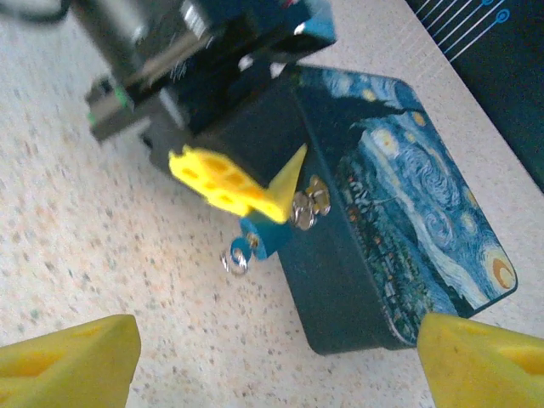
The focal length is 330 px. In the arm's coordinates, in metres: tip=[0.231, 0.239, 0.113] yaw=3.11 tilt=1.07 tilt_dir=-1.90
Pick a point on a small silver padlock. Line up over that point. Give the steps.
Small silver padlock: pixel (310, 204)
Where the gripper would land: (182, 363)
Gap right in the image ≈ 0.046 m
Gap up in the image ≈ 0.077 m
Image right, in the arm's axes = (cos(yaw), sin(yaw)) = (cos(3.11), sin(3.11)) = (-1.000, 0.032)
Image up, in the arm's axes = (-sin(yaw), cos(yaw)) = (-0.032, -1.000)
Move = gap right · image right + gap up · image up = 0.046 · (-1.000, 0.032) + 0.077 · (-0.032, -1.000) = (-0.048, -0.076) m
Target = tip + move = (0.231, 0.239) + (-0.048, -0.076) = (0.183, 0.163) m
Length of the move = √((-0.048)² + (-0.076)²) = 0.090 m
Already lined up (within 0.02 m)? 0.090 ≥ 0.02, so no
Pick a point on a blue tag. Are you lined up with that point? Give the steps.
Blue tag: pixel (259, 240)
Where the gripper would land: (182, 363)
Gap right in the image ≈ 0.017 m
Gap up in the image ≈ 0.053 m
Image right, in the arm's axes = (cos(yaw), sin(yaw)) = (cos(3.11), sin(3.11)) = (-1.000, 0.032)
Image up, in the arm's axes = (-sin(yaw), cos(yaw)) = (-0.032, -1.000)
Move = gap right · image right + gap up · image up = 0.017 · (-1.000, 0.032) + 0.053 · (-0.032, -1.000) = (-0.019, -0.052) m
Target = tip + move = (0.231, 0.239) + (-0.019, -0.052) = (0.212, 0.187) m
Length of the move = √((-0.019)² + (-0.052)²) = 0.055 m
Lined up (within 0.02 m)? 0.055 ≥ 0.02, so no
